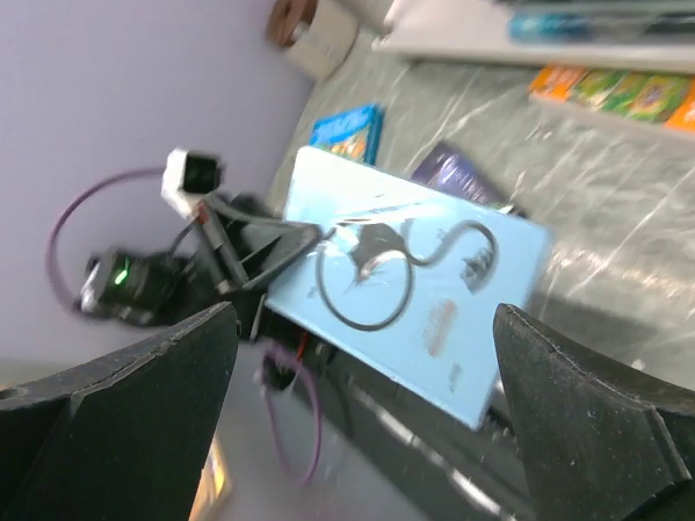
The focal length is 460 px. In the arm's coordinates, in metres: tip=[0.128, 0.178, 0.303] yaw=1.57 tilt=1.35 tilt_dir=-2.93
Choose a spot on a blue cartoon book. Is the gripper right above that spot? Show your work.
Blue cartoon book: at (411, 272)
Spot straight below the gripper: (642, 391)
Error right in the image ≈ -0.103 m
Error up in the image ≈ 0.082 m
Image right, in the arm's axes = (cos(yaw), sin(yaw)) = (cos(1.57), sin(1.57)) = (0.001, 1.000)
Image up, in the arm's axes = (-sin(yaw), cos(yaw)) = (-1.000, 0.001)
Move = error right · image right + error up · image up = -0.103 · (0.001, 1.000) + 0.082 · (-1.000, 0.001) = (-0.082, -0.103) m
New position = tip + move = (0.128, 0.178) + (-0.082, -0.103) = (0.046, 0.075) m
Distance to move = √((-0.082)² + (-0.103)²) = 0.132 m
Lined up (within 0.02 m)? 0.132 ≥ 0.02, so no
